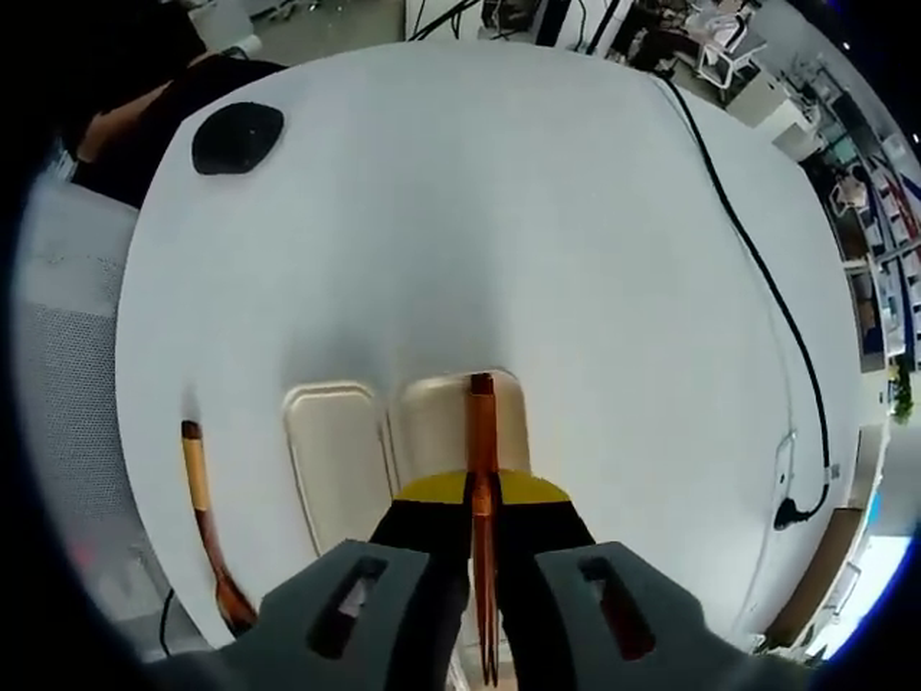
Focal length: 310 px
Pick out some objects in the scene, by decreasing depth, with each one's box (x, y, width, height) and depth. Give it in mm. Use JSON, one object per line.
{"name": "beige compartment tray", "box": [389, 370, 141, 117], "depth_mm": 133}
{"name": "beige compartment tray", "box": [283, 381, 113, 173], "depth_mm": 129}

